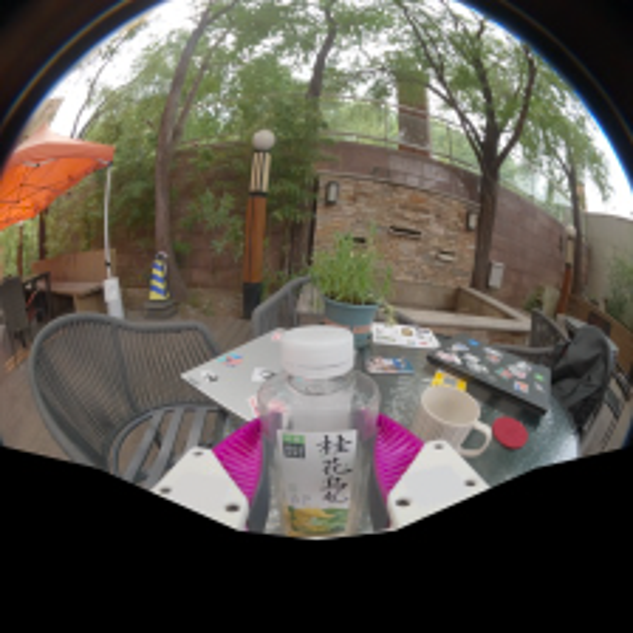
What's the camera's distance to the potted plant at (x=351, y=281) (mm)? 614
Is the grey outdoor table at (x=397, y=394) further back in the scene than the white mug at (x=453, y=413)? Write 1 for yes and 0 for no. 1
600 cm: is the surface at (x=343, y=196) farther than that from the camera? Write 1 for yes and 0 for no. 0
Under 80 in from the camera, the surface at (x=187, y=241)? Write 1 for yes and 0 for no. 0
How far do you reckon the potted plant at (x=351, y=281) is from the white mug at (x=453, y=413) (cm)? 40.4
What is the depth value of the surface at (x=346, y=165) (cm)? 298.6
